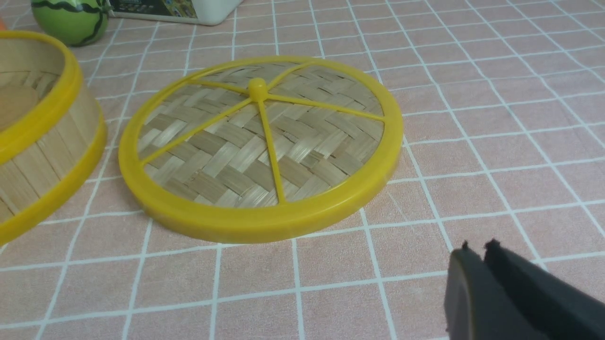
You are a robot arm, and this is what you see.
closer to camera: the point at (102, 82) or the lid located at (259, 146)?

the lid located at (259, 146)

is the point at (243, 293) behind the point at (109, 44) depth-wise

no

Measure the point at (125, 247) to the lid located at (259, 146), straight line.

11.4 cm

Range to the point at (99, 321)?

24.4 cm

